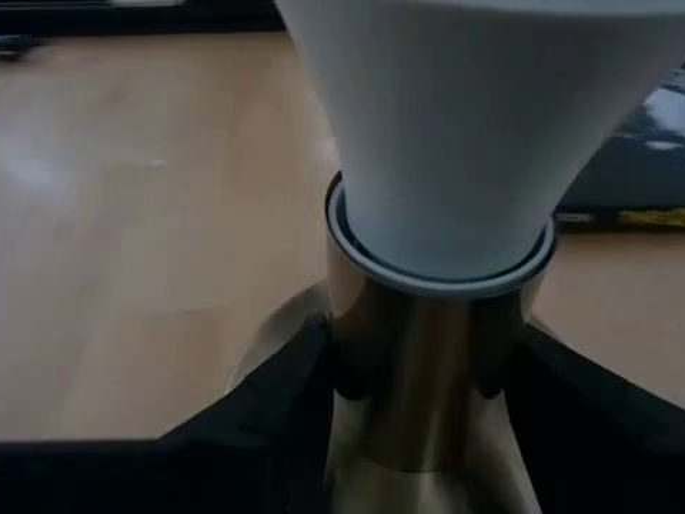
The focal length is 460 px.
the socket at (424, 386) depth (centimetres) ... 8.2
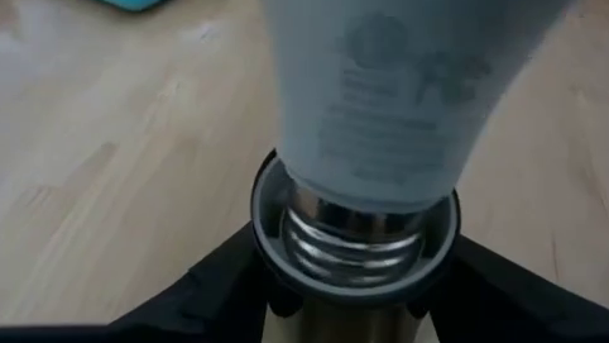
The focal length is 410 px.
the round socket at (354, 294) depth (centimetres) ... 7.9
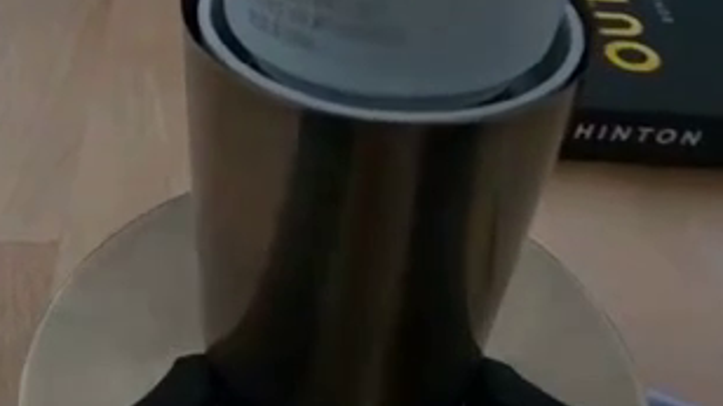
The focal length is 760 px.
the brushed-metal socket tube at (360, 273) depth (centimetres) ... 7.5
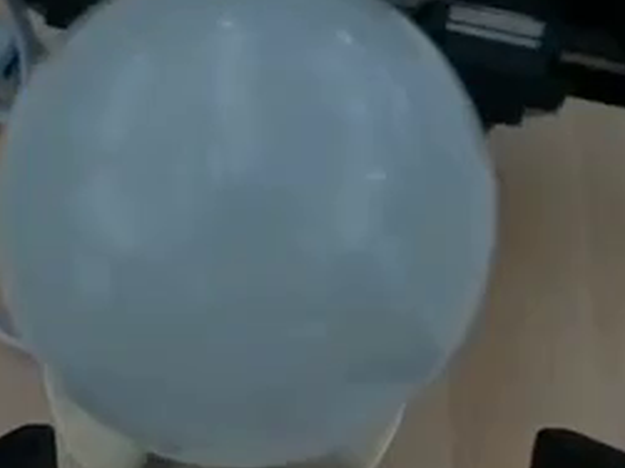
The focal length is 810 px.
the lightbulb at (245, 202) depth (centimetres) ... 8.8
